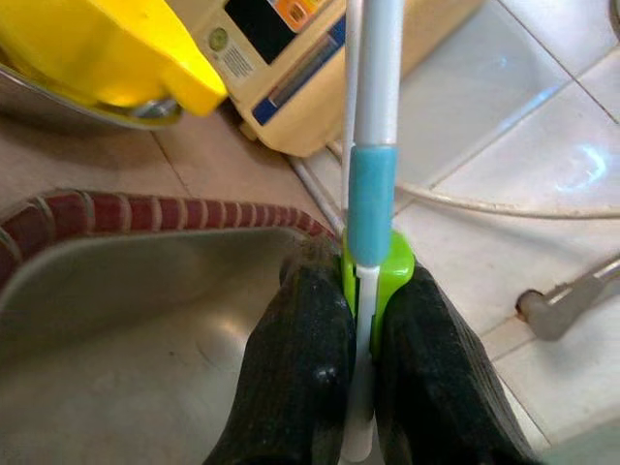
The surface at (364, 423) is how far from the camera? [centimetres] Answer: approx. 7.6 centimetres
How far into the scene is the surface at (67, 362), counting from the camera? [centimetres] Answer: approx. 25.2 centimetres
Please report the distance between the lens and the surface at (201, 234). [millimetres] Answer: approx. 237 millimetres
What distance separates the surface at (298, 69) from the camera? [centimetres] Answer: approx. 30.7 centimetres
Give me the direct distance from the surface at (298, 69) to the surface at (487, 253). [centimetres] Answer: approx. 27.0 centimetres
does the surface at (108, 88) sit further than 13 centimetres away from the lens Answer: yes
